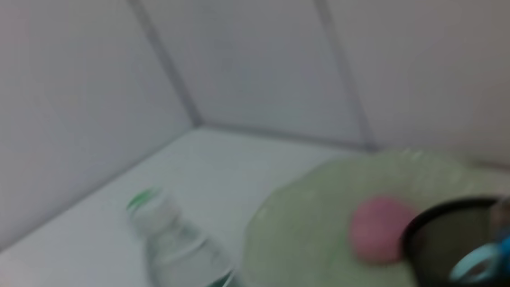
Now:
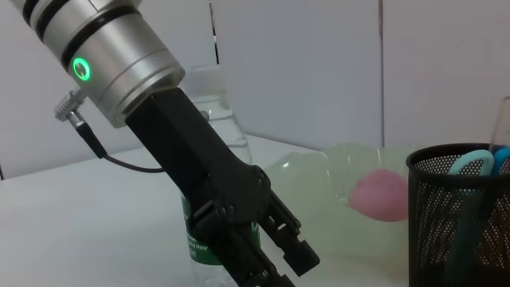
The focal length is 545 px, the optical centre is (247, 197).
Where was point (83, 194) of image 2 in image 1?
[78, 263]
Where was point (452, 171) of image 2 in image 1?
[457, 274]
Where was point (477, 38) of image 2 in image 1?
[445, 11]
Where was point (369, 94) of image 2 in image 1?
[341, 78]
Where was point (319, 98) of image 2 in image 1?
[289, 86]
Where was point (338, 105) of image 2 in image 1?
[311, 91]
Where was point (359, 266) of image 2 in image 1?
out of view
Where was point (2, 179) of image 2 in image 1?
out of view
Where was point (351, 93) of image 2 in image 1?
[322, 78]
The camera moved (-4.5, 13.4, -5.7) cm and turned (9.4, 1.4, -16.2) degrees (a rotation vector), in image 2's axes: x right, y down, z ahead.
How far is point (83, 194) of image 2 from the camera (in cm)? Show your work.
Match in image 1: (78, 263)
Lens distortion: small
Without the rotation = (78, 263) rotated by (-9.4, -1.4, 16.2) degrees = (34, 302)
Disparity in y = 302 - 194 = 108 px
Pixels from centre = 302 - 197 = 105 px
Depth = (focal length * move down - pixels from centre * move ahead) / disparity = (545 * 13.4 - 105 * (-5.7)) / 108 = (7303 - (-598.5)) / 108 = 7901.5 / 108 = 73.2 cm
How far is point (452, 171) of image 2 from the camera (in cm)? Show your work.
Match in image 1: (457, 274)
Lens distortion: small
Without the rotation = (457, 274) rotated by (-9.4, -1.4, 16.2) degrees = (408, 423)
Disparity in y = 423 - 171 = 252 px
Pixels from centre = 423 - 197 = 226 px
Depth = (focal length * move down - pixels from centre * move ahead) / disparity = (545 * 13.4 - 226 * (-5.7)) / 252 = (7303 - (-1288.2)) / 252 = 8591.2 / 252 = 34.1 cm
